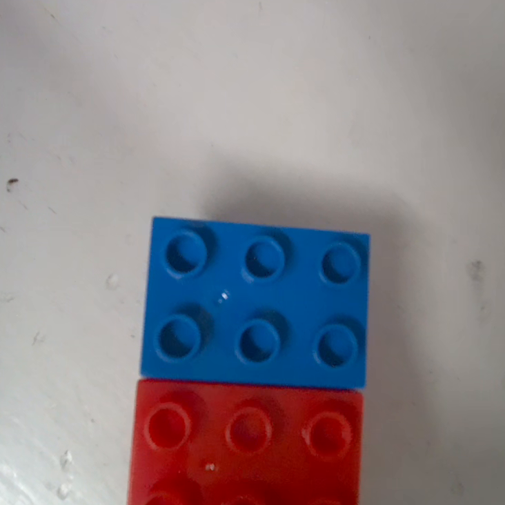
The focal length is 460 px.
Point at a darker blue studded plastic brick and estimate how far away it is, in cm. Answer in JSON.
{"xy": [254, 294], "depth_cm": 8.5}
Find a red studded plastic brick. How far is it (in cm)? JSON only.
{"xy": [245, 455], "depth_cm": 8.3}
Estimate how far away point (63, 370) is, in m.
0.123
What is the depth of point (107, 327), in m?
0.124
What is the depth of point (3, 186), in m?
0.119
